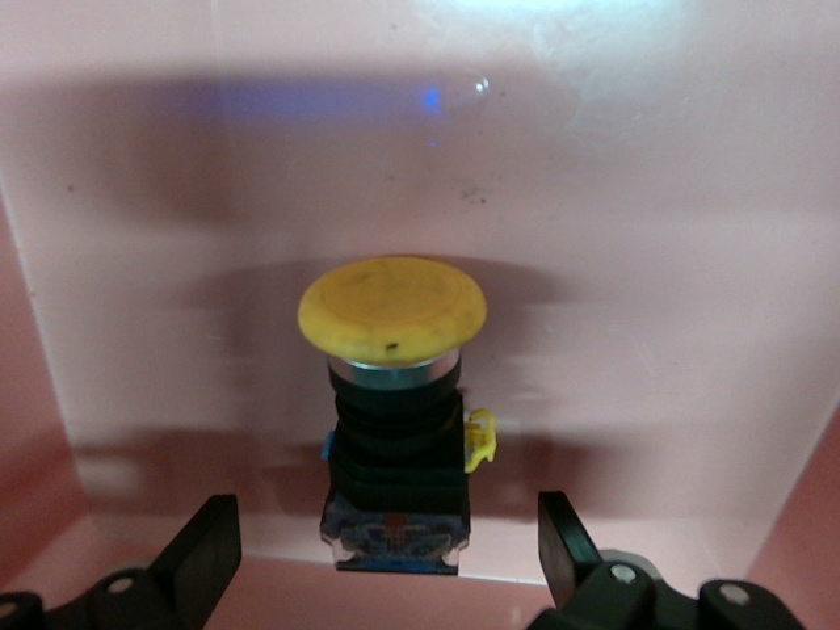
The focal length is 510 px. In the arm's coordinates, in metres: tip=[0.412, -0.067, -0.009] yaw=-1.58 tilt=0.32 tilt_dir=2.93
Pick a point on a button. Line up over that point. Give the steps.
Button: at (393, 394)
Where the gripper would land: (389, 501)
Offset right in the picture ~ 0.007 m
Offset up in the picture ~ 0.065 m
Picture right, in the arm's axes = (cos(yaw), sin(yaw)) = (cos(-1.58), sin(-1.58)) = (-0.009, -1.000)
Picture up, in the arm's axes = (-sin(yaw), cos(yaw)) = (1.000, -0.009)
Move = offset right * picture right + offset up * picture up = 0.007 * (-0.009, -1.000) + 0.065 * (1.000, -0.009) = (0.065, -0.008) m
Target = tip + move = (0.412, -0.067) + (0.065, -0.008) = (0.477, -0.075) m
Length of the move = sqrt(0.065**2 + (-0.008)**2) = 0.065 m
Lined up already (within 0.02 m)? 0.065 >= 0.02, so no
